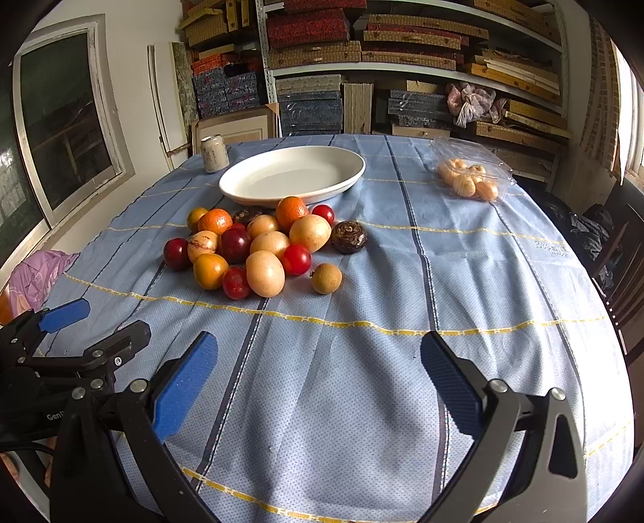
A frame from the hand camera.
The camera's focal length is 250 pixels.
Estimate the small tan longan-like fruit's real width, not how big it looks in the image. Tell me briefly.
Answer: roughly 29 millimetres
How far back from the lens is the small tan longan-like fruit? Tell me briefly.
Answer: 227 millimetres or so.
